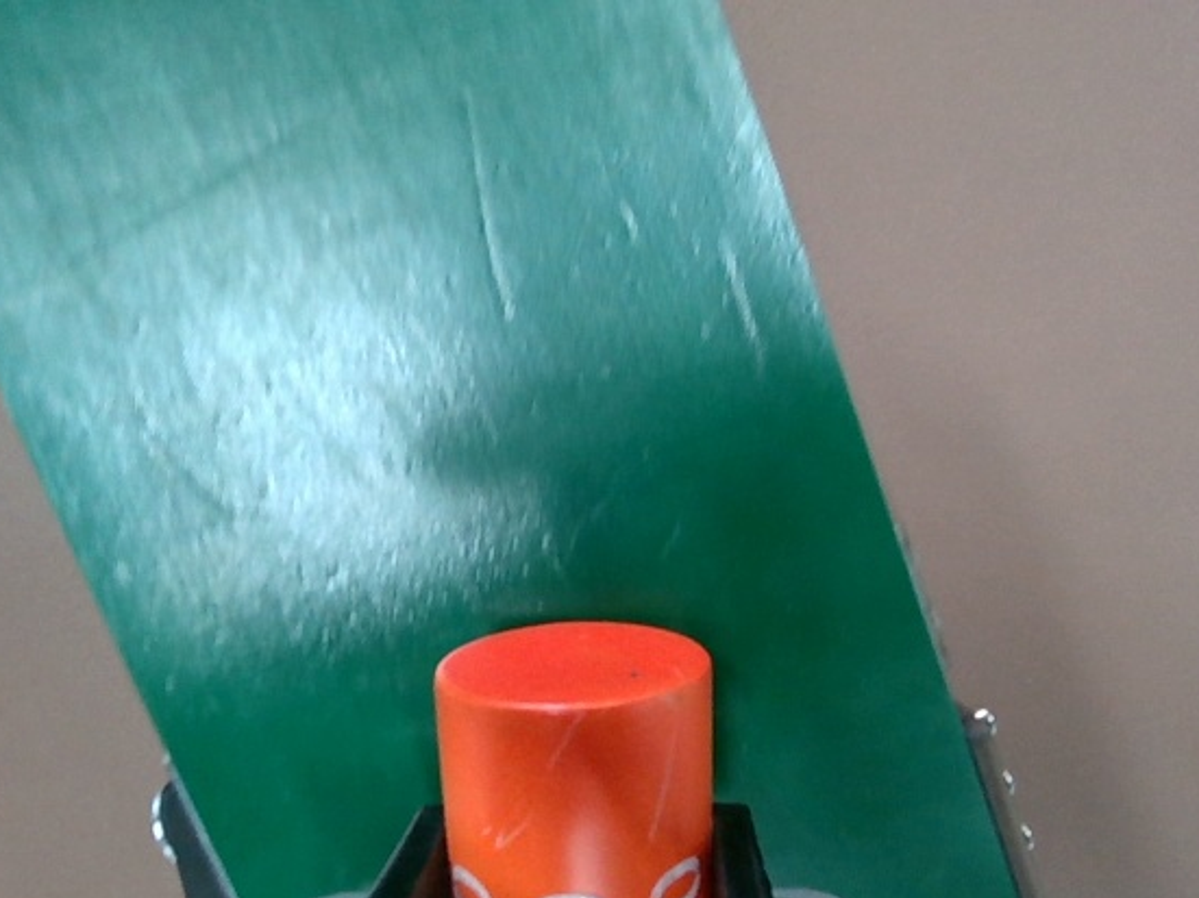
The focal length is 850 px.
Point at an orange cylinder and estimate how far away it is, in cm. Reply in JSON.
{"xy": [575, 727], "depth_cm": 11.6}
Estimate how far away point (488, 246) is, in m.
0.16
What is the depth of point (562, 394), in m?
0.16
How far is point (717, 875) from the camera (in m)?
0.13
